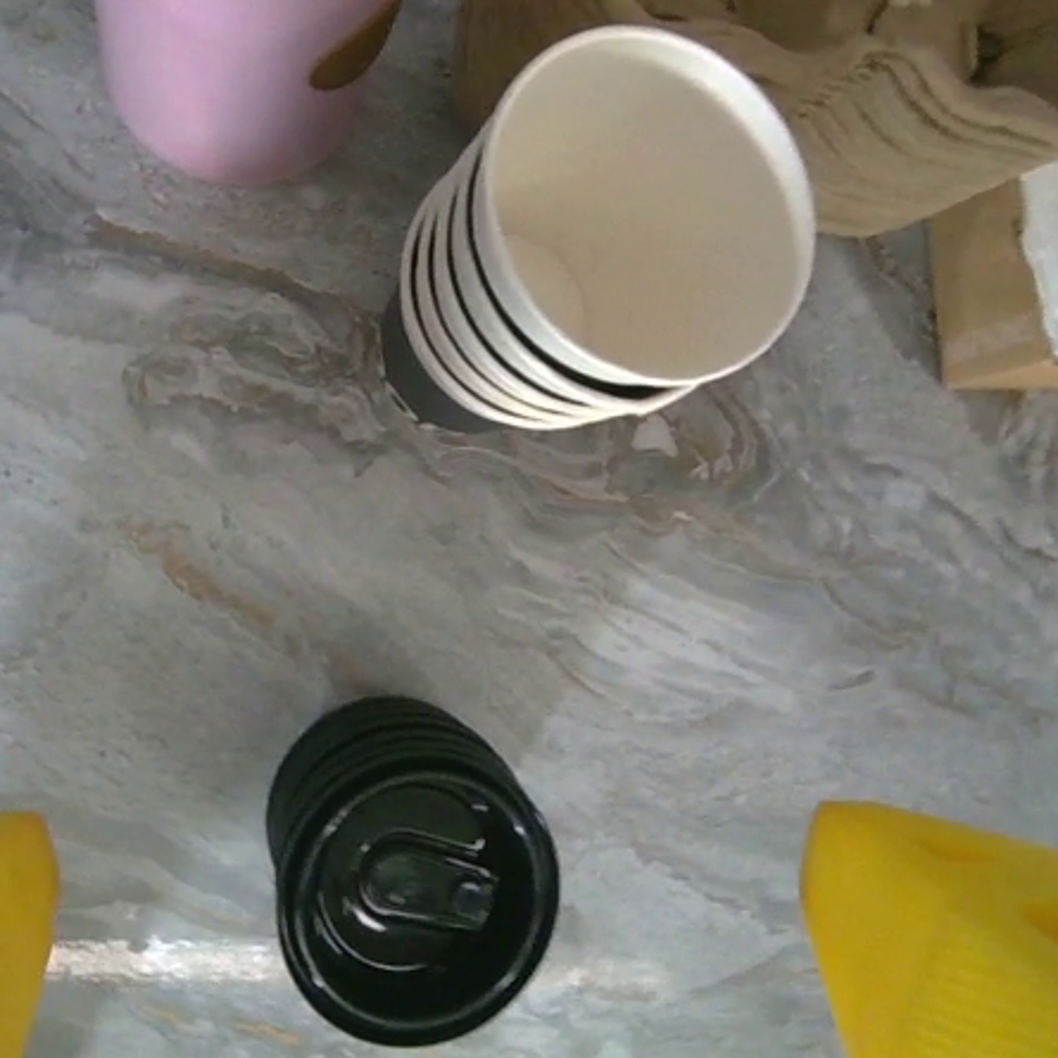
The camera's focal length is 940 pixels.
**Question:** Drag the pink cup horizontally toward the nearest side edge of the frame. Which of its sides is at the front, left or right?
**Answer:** Left.

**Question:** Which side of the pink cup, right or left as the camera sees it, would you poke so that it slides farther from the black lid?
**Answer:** Right.

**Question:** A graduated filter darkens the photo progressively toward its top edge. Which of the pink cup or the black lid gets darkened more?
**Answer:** The pink cup.

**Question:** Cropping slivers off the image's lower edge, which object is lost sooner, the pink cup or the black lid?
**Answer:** The black lid.

